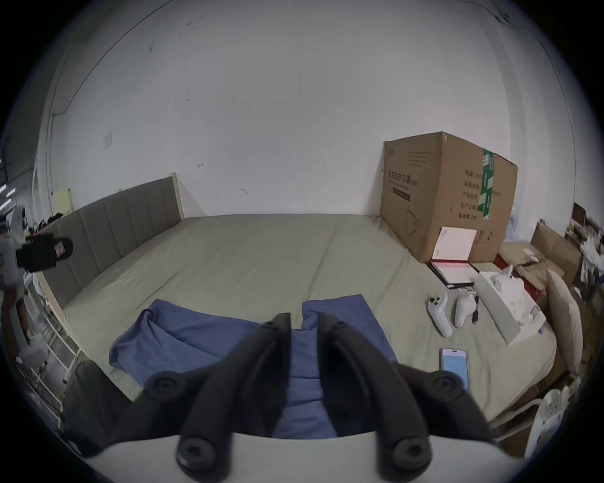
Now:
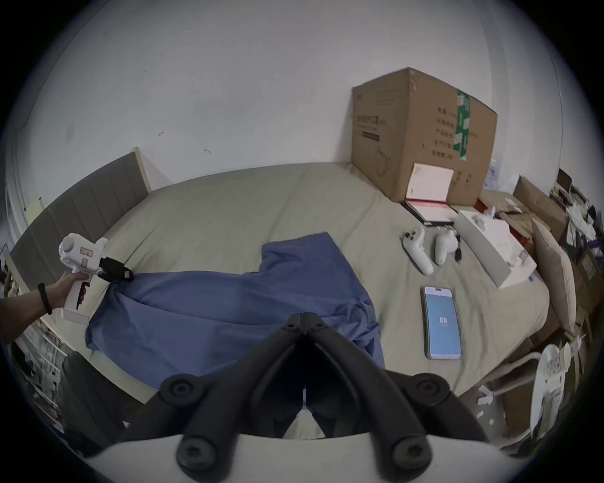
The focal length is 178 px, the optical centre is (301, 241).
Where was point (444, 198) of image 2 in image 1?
[466, 257]
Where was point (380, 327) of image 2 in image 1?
hidden
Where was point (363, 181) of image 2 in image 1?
[392, 239]
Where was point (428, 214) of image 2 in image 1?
[451, 276]
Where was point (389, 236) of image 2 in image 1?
[416, 301]
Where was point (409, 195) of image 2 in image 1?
[434, 256]
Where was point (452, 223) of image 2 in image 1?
[472, 283]
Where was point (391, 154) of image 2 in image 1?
[421, 216]
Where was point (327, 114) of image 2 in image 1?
[361, 167]
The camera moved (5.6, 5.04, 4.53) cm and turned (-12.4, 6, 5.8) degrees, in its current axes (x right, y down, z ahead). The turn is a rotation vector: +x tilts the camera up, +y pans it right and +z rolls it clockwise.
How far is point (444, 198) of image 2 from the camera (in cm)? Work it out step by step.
In image 1: (466, 257)
Lens distortion: too large to triangulate
Depth ≈ 57.0 cm
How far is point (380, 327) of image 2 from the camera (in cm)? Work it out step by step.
In image 1: hidden, so can't triangulate
Depth ≈ 24.8 cm
